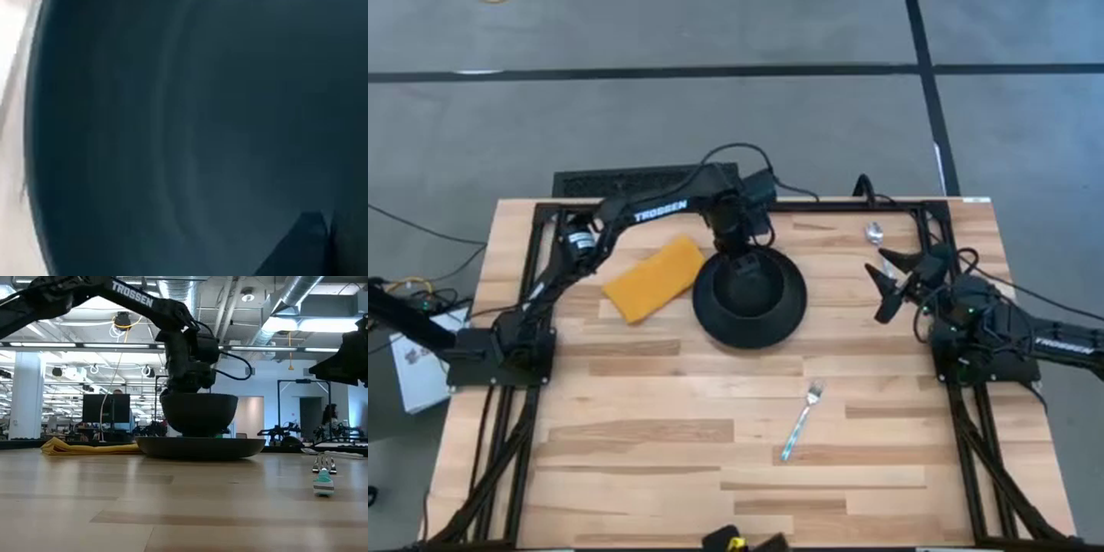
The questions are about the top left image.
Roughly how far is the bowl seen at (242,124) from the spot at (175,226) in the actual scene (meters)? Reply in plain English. The Euclidean distance from the bowl seen at (242,124) to the spot at (175,226) measures 0.033 m.
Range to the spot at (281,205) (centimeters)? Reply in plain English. The spot at (281,205) has a depth from the camera of 14.4 cm.
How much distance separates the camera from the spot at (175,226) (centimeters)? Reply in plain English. The spot at (175,226) has a depth from the camera of 14.4 cm.
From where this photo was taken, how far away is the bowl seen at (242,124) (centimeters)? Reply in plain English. The z-distance from the camera to the bowl seen at (242,124) is 14.0 cm.
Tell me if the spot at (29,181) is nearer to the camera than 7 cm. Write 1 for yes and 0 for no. 0
